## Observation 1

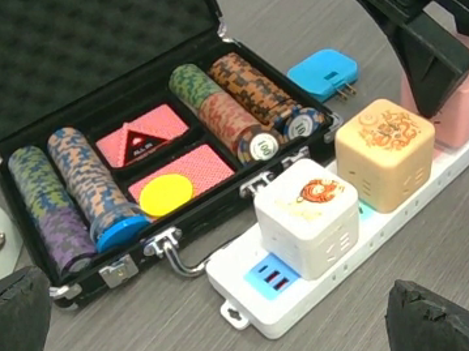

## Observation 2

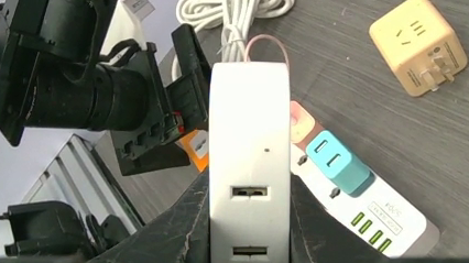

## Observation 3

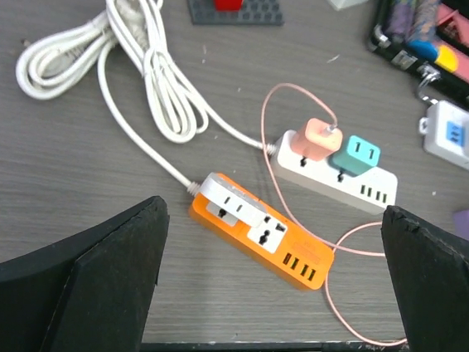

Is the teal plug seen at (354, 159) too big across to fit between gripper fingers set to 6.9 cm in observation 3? nope
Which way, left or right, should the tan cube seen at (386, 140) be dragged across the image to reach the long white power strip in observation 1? left
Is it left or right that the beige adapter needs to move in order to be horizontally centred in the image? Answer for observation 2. left
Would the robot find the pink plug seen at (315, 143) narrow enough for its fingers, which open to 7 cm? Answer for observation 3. yep
